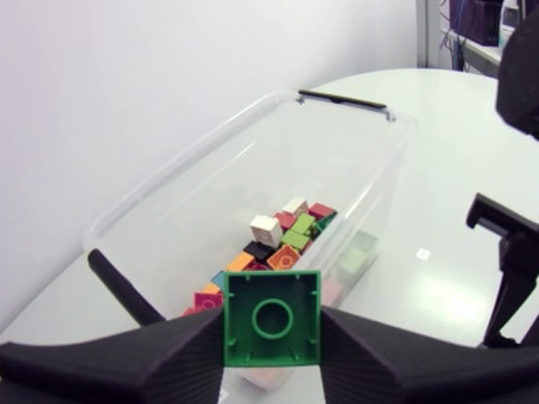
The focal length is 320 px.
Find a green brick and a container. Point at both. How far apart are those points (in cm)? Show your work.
Green brick: at (274, 321), depth ≈ 10.1 cm
Container: at (187, 167), depth ≈ 29.6 cm
Offset across the image ≈ 12.2 cm
Depth offset = 29.6 − 10.1 = 19.5 cm
Distance = √(offset across the image² + depth offset²) = √(12.2² + 19.5²) = 23.0 cm
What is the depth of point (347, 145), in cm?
33.9
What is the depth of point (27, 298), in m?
0.451
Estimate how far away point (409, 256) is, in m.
0.374
